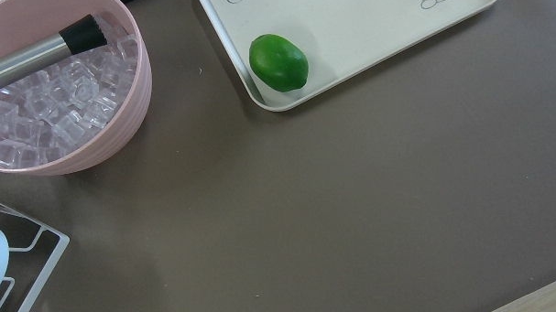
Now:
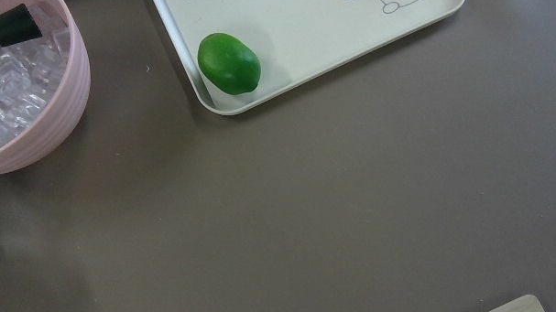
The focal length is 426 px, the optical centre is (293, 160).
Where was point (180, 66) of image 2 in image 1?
[232, 67]
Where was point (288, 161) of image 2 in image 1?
[337, 152]
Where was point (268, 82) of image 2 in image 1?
[315, 79]
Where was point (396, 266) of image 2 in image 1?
[447, 248]
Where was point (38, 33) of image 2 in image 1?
[103, 41]
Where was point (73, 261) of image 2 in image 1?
[142, 251]
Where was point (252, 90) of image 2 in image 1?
[301, 86]
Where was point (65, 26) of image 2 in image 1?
[126, 34]
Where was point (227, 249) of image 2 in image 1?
[285, 236]
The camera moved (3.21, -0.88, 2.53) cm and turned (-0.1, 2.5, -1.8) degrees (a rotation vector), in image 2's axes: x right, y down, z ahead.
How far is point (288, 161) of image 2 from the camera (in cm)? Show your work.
Same point in image 1: (337, 152)
Lens distortion: small
Corrected for the turn = (337, 152) rotated by (0.1, -2.5, 1.8) degrees = (319, 152)
Parallax in x = 319 - 288 = 31 px
Pixels from centre = 319 - 293 = 26 px
Depth = (focal length · move right - pixels from centre · move ahead) / parallax = (426 · 3.21 - 26 · 2.53) / 31 = (1367.46 - 65.78) / 31 = 1301.68 / 31 = 42.0 cm
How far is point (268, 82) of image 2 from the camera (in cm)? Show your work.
Same point in image 1: (315, 79)
Lens distortion: small
Corrected for the turn = (315, 79) rotated by (0.1, -2.5, 1.8) degrees = (299, 79)
Parallax in x = 299 - 268 = 31 px
Pixels from centre = 299 - 293 = 6 px
Depth = (focal length · move right - pixels from centre · move ahead) / parallax = (426 · 3.21 - 6 · 2.53) / 31 = (1367.46 - 15.18) / 31 = 1352.28 / 31 = 43.6 cm
